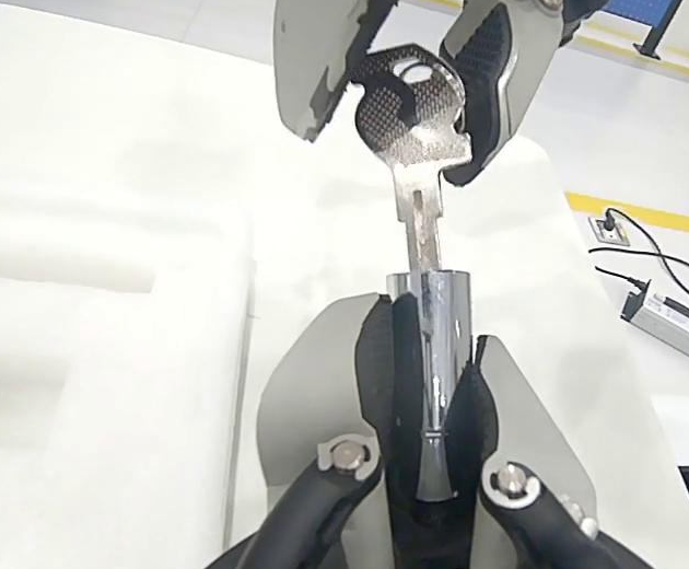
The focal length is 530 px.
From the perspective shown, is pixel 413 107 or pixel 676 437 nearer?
pixel 413 107

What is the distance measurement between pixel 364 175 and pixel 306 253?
0.123 m

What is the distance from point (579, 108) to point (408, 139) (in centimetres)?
244.6

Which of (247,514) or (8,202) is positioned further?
(8,202)

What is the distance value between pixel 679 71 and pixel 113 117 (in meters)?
3.368

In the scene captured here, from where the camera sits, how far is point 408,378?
11.2 cm

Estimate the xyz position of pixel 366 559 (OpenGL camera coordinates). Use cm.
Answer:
(0.3, -4.9, -8.9)

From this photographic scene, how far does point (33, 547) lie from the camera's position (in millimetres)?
212

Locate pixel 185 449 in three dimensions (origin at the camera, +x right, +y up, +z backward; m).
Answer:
(-0.074, -0.077, -0.251)

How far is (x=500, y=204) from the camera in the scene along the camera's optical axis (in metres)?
0.507

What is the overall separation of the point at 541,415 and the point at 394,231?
35.4 cm

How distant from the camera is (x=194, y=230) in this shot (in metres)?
0.353

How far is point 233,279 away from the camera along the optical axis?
333mm

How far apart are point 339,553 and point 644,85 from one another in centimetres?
312.7

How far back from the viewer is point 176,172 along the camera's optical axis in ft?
1.437

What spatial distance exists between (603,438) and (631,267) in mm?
1372

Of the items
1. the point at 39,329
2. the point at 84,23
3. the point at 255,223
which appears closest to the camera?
the point at 39,329

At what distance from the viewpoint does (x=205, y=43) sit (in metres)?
1.959

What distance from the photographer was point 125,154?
17.27 inches

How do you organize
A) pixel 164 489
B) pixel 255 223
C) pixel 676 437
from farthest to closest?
1. pixel 676 437
2. pixel 255 223
3. pixel 164 489

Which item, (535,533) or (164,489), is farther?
(164,489)

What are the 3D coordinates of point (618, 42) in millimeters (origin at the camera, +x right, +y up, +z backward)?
(1590, 1432, -2977)

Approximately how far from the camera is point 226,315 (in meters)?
0.314
